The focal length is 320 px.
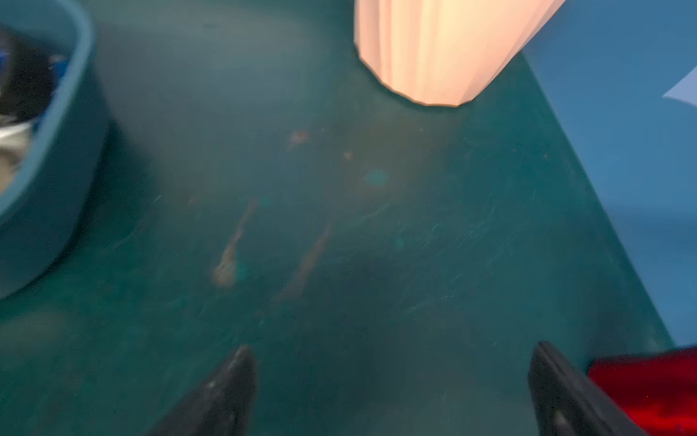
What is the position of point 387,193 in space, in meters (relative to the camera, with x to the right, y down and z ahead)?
(0.033, -0.019, 0.262)

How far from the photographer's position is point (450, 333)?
219 mm

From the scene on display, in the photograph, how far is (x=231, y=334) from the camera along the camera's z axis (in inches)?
7.61

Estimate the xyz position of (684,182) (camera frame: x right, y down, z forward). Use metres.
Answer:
(0.292, -0.028, 0.244)

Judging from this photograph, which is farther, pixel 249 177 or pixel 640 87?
pixel 640 87

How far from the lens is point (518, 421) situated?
202 millimetres

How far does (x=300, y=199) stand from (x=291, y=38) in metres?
0.183

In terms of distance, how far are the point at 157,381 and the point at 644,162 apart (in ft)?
1.341

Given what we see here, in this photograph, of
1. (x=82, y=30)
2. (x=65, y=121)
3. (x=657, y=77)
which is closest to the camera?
(x=65, y=121)

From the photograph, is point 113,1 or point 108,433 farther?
point 113,1

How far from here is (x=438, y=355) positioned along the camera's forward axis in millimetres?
211

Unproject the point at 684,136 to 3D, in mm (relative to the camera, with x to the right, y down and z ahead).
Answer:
(296, -66, 244)

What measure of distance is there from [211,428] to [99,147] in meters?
0.187

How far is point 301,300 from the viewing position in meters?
0.210

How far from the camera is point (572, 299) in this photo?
25.3 centimetres

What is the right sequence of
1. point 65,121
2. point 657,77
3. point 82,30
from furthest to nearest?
point 657,77 → point 82,30 → point 65,121

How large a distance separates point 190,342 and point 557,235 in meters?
0.299

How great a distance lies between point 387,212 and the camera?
0.831 ft

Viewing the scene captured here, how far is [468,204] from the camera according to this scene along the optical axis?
0.906 ft

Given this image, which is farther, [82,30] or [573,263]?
[573,263]

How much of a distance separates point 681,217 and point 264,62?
0.395m

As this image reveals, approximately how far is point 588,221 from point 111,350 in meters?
0.385

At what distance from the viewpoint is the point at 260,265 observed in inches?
8.42
